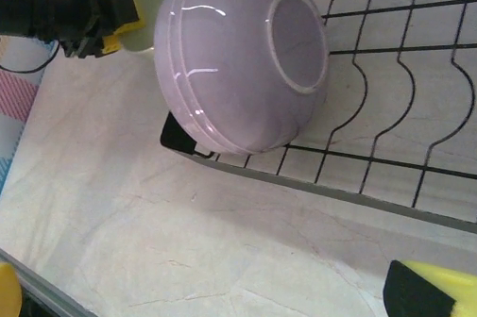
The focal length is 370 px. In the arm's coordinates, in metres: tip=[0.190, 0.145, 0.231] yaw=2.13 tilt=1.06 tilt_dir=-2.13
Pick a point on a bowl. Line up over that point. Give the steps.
Bowl: pixel (241, 58)
Where the gripper would land: (404, 304)
Error right in the picture ≈ -0.034 m
Error up in the picture ≈ 0.140 m
Picture right, in the arm's axes = (cos(yaw), sin(yaw)) = (cos(2.13), sin(2.13)) = (-0.531, 0.848)
Picture up, in the arm's axes = (-sin(yaw), cos(yaw)) = (-0.848, -0.531)
Move = error right * picture right + error up * picture up = -0.034 * (-0.531, 0.848) + 0.140 * (-0.848, -0.531) = (-0.101, -0.103) m
Goal = tip + move = (0.190, 0.145) + (-0.101, -0.103) = (0.089, 0.042) m
Distance to move = sqrt((-0.101)^2 + (-0.103)^2) = 0.144 m
Lined up before moving (within 0.02 m)? 0.144 >= 0.02, so no
